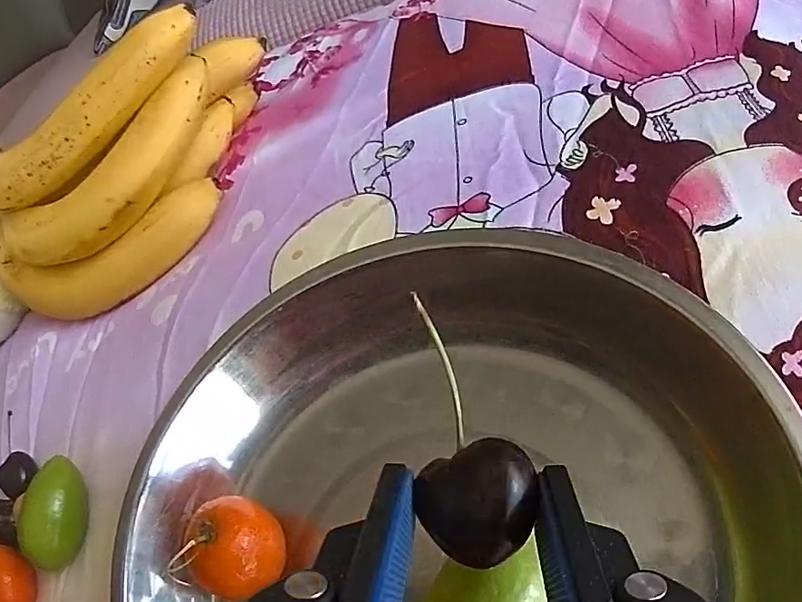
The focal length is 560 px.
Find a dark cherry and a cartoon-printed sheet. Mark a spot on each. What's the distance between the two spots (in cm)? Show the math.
Dark cherry: pixel (475, 502), depth ≈ 11.1 cm
Cartoon-printed sheet: pixel (686, 105), depth ≈ 22.5 cm
Gap in the image plane ≈ 17.0 cm
Depth gap = 22.5 − 11.1 = 11.4 cm
Straight-line distance = √(gap in the image plane² + depth gap²) = √(17.0² + 11.4²) = 20.5 cm
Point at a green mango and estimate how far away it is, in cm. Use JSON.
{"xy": [52, 519], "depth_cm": 19.5}
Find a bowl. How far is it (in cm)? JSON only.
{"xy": [585, 359], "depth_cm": 18.4}
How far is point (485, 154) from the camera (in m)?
0.246
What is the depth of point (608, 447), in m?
0.174
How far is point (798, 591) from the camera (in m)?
0.119
